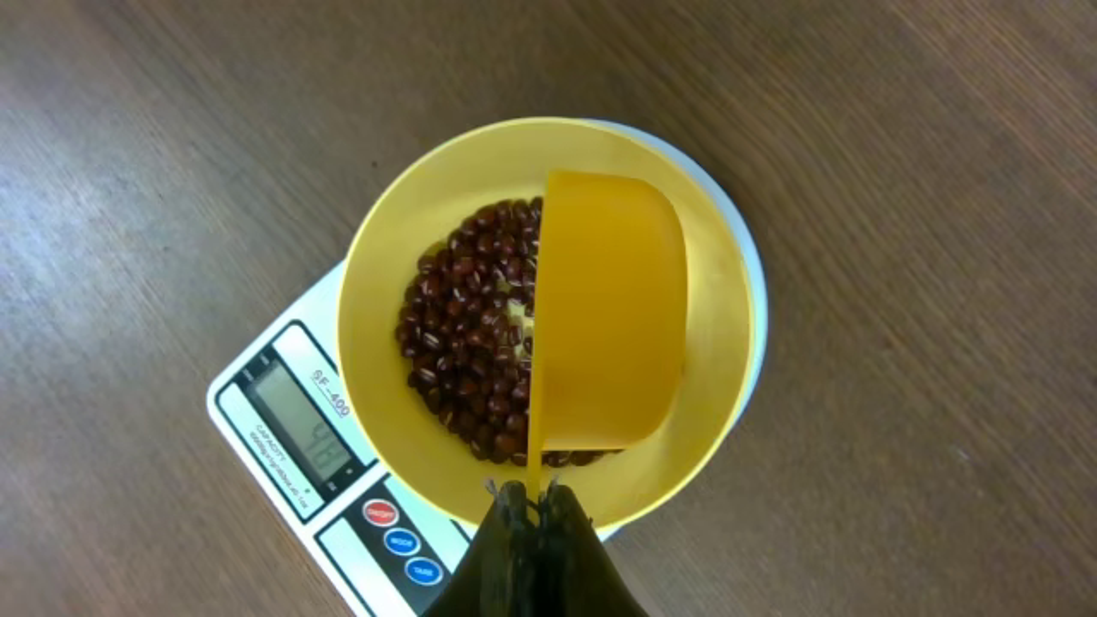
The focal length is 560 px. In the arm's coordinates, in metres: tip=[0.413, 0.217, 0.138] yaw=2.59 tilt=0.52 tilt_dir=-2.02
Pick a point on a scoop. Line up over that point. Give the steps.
Scoop: at (611, 263)
Spot straight below the gripper: (565, 419)
Gap right in the picture ≈ 0.012 m
Gap up in the picture ≈ 0.044 m
Picture right, in the arm's axes = (cos(yaw), sin(yaw)) = (cos(2.59), sin(2.59)) = (-0.852, 0.524)
Picture up, in the arm's axes = (-sin(yaw), cos(yaw)) = (-0.524, -0.852)
Move = gap right × picture right + gap up × picture up = 0.012 × (-0.852, 0.524) + 0.044 × (-0.524, -0.852) = (-0.033, -0.031) m
Target = tip + move = (0.413, 0.217) + (-0.033, -0.031) = (0.380, 0.186) m
Distance to move = √((-0.033)² + (-0.031)²) = 0.045 m
Lined up to begin with (within 0.02 m)? 0.045 ≥ 0.02, so no
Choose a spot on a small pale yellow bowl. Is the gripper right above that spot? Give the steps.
Small pale yellow bowl: at (489, 165)
Spot straight below the gripper: (565, 419)
Gap right in the picture ≈ -0.022 m
Gap up in the picture ≈ 0.086 m
Picture right, in the arm's axes = (cos(yaw), sin(yaw)) = (cos(2.59), sin(2.59)) = (-0.852, 0.524)
Picture up, in the arm's axes = (-sin(yaw), cos(yaw)) = (-0.524, -0.852)
Move = gap right × picture right + gap up × picture up = -0.022 × (-0.852, 0.524) + 0.086 × (-0.524, -0.852) = (-0.026, -0.085) m
Target = tip + move = (0.413, 0.217) + (-0.026, -0.085) = (0.387, 0.132) m
Distance to move = √((-0.026)² + (-0.085)²) = 0.089 m
Lined up (within 0.02 m)? 0.089 ≥ 0.02, so no
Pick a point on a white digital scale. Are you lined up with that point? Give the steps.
White digital scale: at (386, 545)
Spot straight below the gripper: (565, 419)
Gap right in the picture ≈ -0.072 m
Gap up in the picture ≈ -0.050 m
Picture right, in the arm's axes = (cos(yaw), sin(yaw)) = (cos(2.59), sin(2.59)) = (-0.852, 0.524)
Picture up, in the arm's axes = (-sin(yaw), cos(yaw)) = (-0.524, -0.852)
Move = gap right × picture right + gap up × picture up = -0.072 × (-0.852, 0.524) + (-0.050) × (-0.524, -0.852) = (0.088, 0.005) m
Target = tip + move = (0.413, 0.217) + (0.088, 0.005) = (0.501, 0.222) m
Distance to move = √(0.088² + 0.005²) = 0.088 m
Lined up (within 0.02 m)? 0.088 ≥ 0.02, so no
